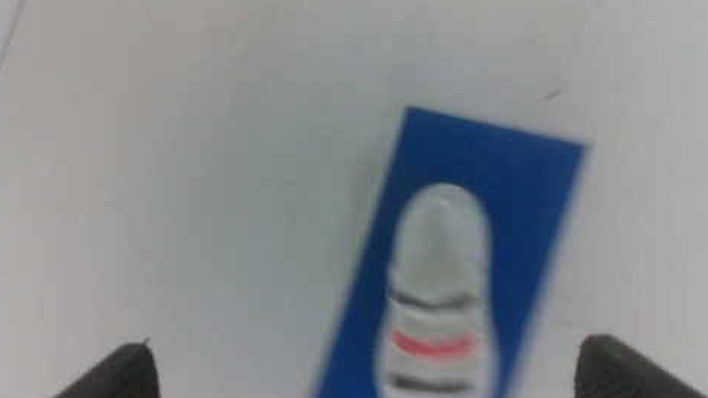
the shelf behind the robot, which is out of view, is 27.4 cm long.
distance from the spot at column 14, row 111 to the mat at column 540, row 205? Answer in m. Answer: 0.336
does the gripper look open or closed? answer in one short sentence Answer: the gripper looks open, with its two tips well apart.
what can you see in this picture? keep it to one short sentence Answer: a white rounded object with dark and red stripes, a blue rectangle, a pale surface and two dark gripper tips.
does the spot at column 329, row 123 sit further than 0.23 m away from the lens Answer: yes
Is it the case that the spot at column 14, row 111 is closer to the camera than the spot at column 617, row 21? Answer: no
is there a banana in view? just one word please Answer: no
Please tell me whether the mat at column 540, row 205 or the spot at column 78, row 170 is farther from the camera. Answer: spot at column 78, row 170
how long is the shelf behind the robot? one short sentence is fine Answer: the shelf is 27.4 cm long.
